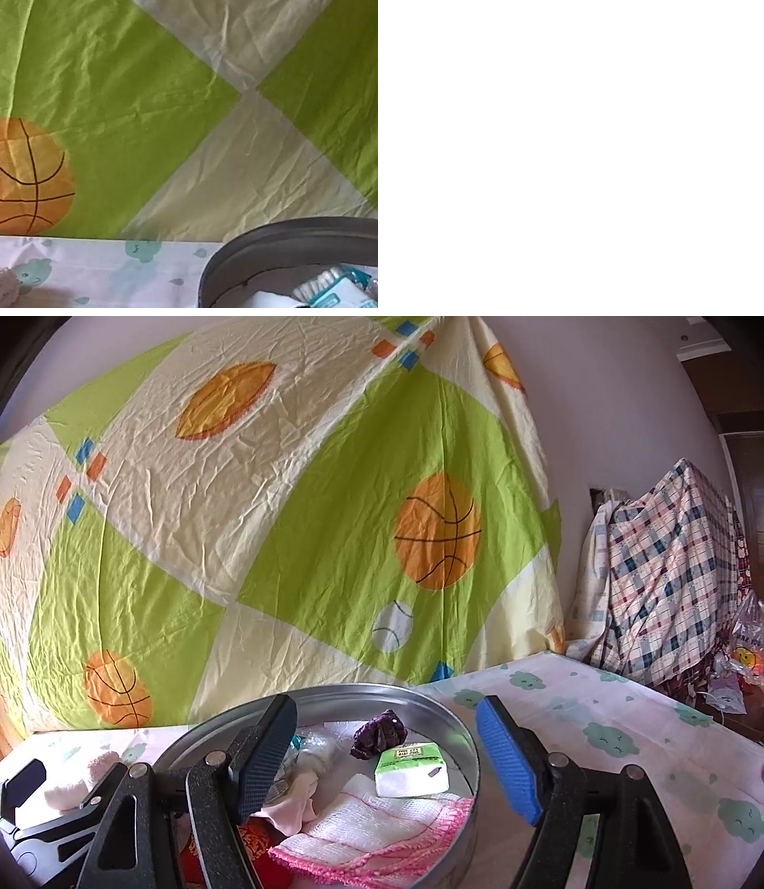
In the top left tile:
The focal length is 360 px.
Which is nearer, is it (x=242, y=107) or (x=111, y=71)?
(x=111, y=71)

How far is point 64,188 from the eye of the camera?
35.9cm

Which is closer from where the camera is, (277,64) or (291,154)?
(277,64)

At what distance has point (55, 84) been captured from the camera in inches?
12.58

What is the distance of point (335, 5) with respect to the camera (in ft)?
1.054

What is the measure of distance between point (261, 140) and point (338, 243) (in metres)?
0.132

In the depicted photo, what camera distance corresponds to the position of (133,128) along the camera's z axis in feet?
1.124

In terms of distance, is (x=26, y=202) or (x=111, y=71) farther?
(x=26, y=202)

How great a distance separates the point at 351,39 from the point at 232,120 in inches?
6.44

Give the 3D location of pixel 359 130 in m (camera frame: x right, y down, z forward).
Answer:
(0.197, -0.033, 0.375)

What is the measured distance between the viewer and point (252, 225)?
401mm

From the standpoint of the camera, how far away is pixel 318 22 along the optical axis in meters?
0.325

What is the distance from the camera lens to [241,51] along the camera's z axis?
0.328m

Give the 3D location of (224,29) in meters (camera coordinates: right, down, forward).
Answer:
(0.036, -0.119, 0.322)

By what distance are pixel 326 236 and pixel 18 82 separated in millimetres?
332

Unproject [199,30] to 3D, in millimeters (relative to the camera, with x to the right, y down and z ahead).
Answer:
(13, -117, 321)

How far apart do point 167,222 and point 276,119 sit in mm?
165

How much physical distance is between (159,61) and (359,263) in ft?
0.903

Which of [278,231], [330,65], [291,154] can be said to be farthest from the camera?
[291,154]

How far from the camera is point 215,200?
1.274ft

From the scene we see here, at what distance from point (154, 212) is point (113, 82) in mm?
150

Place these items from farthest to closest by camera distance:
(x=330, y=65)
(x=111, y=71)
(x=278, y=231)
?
(x=330, y=65) → (x=111, y=71) → (x=278, y=231)

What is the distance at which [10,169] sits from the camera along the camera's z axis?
34.0cm
